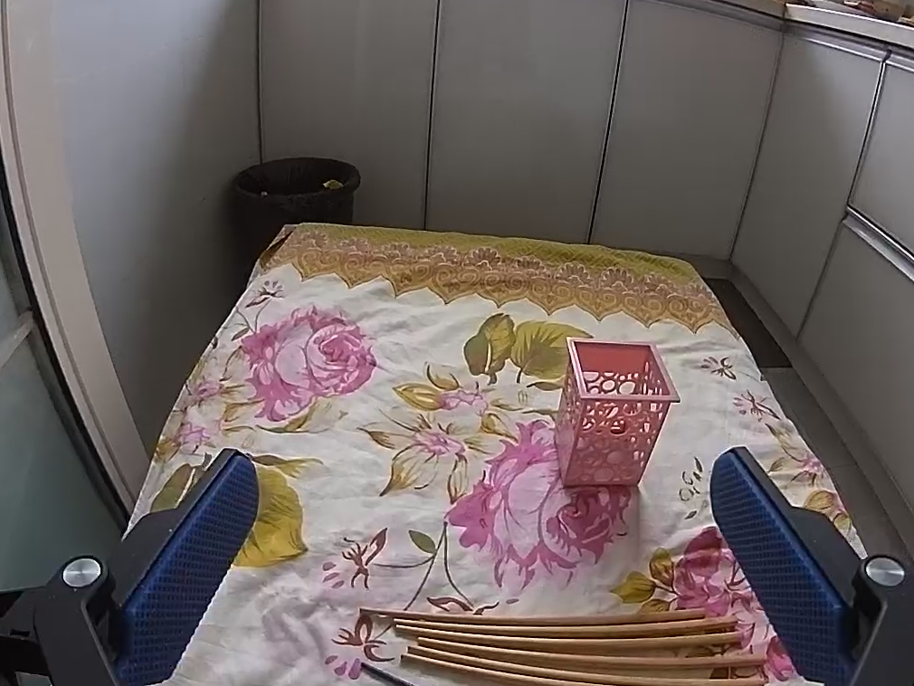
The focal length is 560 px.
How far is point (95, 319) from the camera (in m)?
0.43
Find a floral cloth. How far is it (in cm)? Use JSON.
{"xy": [385, 373], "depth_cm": 54.1}
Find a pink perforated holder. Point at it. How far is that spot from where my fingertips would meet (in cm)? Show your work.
Where the fingertips would meet: pixel (486, 446), depth ≈ 13.1 cm
Pink perforated holder: pixel (615, 402), depth ≈ 39.3 cm
Forward = object depth - fingertip depth = 39.3 - 13.1 = 26.2 cm
Right of the fingertips ≈ 9.3 cm
Down from the fingertips ≈ 3.8 cm
Straight-line distance = √(forward² + right² + down²) = √(26.2² + 9.3² + 3.8²) = 28.1 cm
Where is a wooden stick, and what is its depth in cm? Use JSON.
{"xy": [495, 675], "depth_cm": 29.0}
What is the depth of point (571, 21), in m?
1.08
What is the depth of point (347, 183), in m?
1.04
